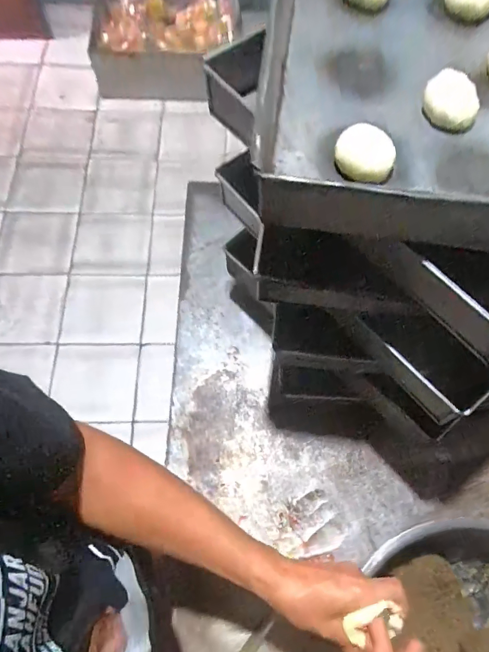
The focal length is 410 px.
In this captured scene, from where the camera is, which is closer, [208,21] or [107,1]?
[107,1]

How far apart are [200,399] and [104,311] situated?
3.577 ft

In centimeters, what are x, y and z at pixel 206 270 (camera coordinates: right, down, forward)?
(-6.9, -9.9, 83.9)

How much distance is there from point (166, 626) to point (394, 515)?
381 mm

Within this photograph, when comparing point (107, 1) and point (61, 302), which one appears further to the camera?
point (107, 1)

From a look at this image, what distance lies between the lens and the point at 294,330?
0.535m

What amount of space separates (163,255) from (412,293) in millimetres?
1447

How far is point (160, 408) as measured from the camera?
160.7cm

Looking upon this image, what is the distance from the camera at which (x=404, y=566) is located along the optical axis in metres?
0.534

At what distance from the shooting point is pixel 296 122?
45.7 cm

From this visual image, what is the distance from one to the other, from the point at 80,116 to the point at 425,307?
2132 mm

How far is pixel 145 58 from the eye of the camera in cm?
209.1

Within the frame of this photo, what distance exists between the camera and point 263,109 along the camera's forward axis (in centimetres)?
55.4

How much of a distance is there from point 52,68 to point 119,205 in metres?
0.642

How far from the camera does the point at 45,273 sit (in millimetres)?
1848

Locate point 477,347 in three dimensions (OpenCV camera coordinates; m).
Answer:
(0.267, 0.027, 0.449)

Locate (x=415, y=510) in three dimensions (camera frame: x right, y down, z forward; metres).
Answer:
(0.272, 0.295, 0.596)

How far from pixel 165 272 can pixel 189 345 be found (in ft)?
3.413

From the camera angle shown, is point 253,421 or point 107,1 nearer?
point 253,421

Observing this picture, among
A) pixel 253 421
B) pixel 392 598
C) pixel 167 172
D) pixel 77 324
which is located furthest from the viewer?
pixel 167 172

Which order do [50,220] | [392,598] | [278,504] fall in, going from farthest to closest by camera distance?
[50,220], [278,504], [392,598]

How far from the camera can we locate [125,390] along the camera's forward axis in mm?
1625

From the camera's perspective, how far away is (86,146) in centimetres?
219.1
